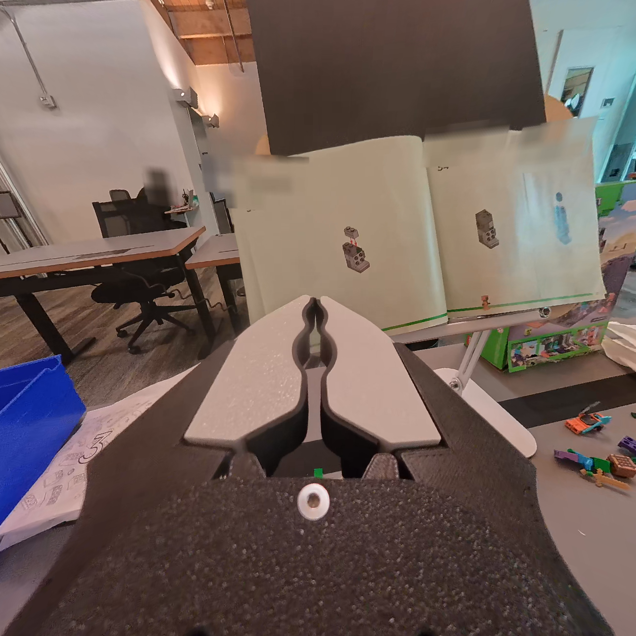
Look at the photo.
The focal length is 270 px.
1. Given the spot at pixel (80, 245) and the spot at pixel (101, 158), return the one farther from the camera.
spot at pixel (101, 158)
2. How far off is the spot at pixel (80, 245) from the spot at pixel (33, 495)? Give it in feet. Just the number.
6.9
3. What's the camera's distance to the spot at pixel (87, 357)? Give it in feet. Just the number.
6.4
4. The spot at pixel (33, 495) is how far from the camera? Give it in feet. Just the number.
1.0
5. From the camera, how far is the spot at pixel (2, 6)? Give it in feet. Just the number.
9.2
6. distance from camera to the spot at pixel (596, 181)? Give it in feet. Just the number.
15.2
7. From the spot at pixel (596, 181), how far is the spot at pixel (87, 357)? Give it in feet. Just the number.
24.7
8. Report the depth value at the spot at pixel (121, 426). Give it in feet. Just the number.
1.1
